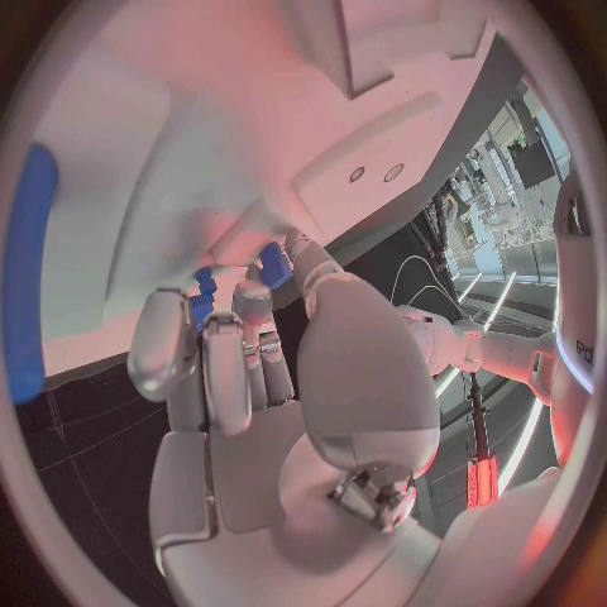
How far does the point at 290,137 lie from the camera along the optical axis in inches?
2.52

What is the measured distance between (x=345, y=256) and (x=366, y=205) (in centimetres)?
25.9

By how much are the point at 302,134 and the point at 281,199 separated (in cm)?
4.0

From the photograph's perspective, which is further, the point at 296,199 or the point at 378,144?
the point at 296,199

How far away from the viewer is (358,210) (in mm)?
172

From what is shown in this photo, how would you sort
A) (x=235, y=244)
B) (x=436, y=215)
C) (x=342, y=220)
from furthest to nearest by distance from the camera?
(x=436, y=215), (x=342, y=220), (x=235, y=244)

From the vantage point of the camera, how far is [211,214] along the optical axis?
0.260ft

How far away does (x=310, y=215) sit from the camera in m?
0.14

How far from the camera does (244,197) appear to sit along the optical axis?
84 millimetres

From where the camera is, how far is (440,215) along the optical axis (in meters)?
0.47

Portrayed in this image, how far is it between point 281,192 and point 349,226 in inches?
5.90

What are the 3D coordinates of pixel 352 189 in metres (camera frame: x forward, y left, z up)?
(0.117, -0.042, 0.071)

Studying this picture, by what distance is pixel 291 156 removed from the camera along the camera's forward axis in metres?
0.07

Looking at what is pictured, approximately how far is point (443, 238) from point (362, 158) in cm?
67.3

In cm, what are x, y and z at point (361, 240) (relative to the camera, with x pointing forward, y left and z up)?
(35.7, -14.2, 11.3)

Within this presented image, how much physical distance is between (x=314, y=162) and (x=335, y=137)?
0.057 ft

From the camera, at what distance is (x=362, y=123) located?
71 mm

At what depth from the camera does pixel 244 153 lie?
6.0 centimetres

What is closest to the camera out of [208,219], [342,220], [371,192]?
[208,219]

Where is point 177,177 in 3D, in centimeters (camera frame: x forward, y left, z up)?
(5.0, 4.7, 4.0)

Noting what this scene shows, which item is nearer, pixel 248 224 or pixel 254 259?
pixel 248 224

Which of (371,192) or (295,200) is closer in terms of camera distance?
(295,200)

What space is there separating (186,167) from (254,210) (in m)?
0.05
